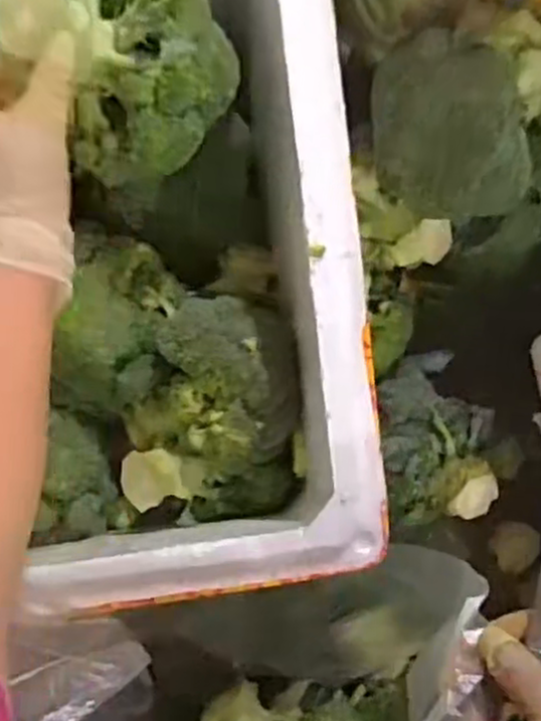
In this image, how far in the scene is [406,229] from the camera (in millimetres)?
657

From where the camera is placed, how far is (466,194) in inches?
22.75

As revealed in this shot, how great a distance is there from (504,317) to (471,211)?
17.3 cm

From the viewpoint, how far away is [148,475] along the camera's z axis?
50.8 cm

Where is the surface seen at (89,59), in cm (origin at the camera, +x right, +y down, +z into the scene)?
(-9.8, -16.0, 46.7)

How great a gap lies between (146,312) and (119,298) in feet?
0.06

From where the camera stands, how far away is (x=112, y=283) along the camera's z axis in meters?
0.54

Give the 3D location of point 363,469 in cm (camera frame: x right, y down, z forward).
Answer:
(5.4, 6.5, 43.7)

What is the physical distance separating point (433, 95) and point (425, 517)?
1.163ft

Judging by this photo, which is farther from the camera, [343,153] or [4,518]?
[343,153]

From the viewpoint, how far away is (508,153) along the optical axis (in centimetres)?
56.1

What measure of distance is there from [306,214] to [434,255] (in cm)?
23.3

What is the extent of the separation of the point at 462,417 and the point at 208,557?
30.4 centimetres

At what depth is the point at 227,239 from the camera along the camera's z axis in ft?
2.02

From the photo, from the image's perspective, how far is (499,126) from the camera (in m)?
0.55

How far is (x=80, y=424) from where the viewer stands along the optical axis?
547 mm

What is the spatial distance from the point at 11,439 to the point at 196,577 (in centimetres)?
13.5

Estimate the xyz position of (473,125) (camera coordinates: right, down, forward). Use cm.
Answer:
(14.1, -15.6, 55.1)

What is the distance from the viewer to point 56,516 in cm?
53.3
